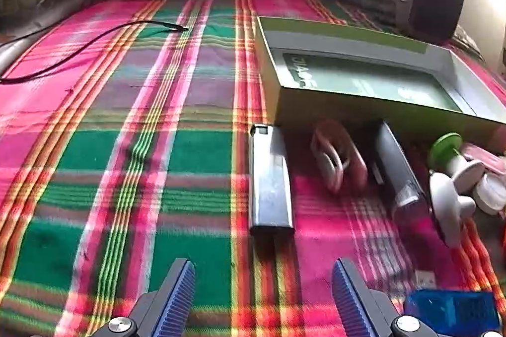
[request] Check which of the blue case and the dark remote is farther from the camera.
A) the dark remote B) the blue case
[reply] A
[request] Please tell me the depth of the grey bar as seen from the camera.
A) 16.0 centimetres B) 30.8 centimetres
[reply] A
[request] For my lab report, what is the width of the grey bar?
A) 1.0 centimetres B) 2.1 centimetres
[reply] B
